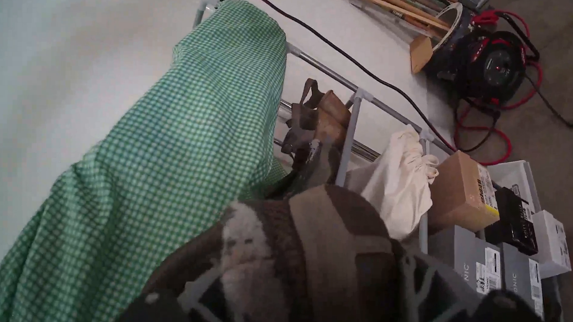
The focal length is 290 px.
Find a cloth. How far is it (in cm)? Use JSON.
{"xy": [394, 182], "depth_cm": 51.3}
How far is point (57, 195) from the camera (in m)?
0.216
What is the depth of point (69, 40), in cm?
63.9
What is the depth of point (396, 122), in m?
1.183
